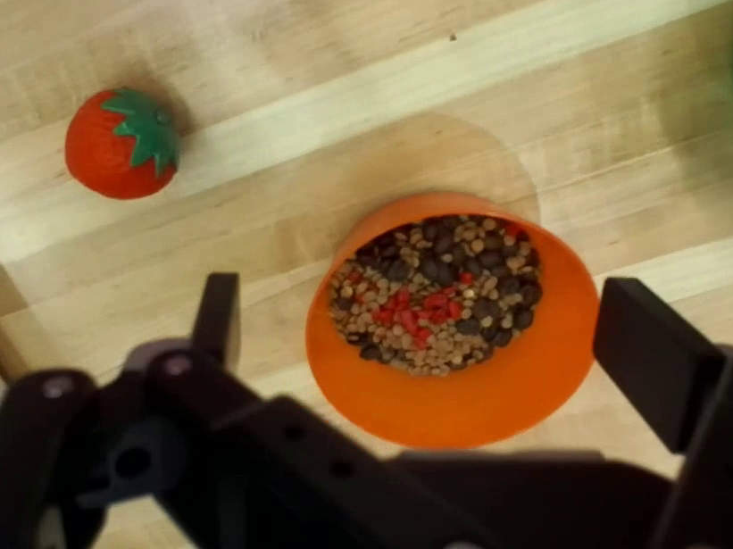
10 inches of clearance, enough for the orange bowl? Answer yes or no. yes
